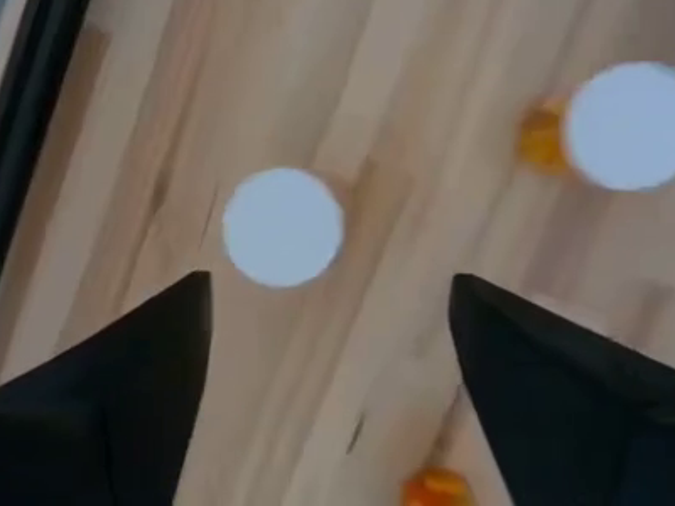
### How much is the width of the white-capped orange bottle?
About 4.6 cm across.

### How far back from the lens is the white-capped orange bottle?
About 20.3 cm from the camera.

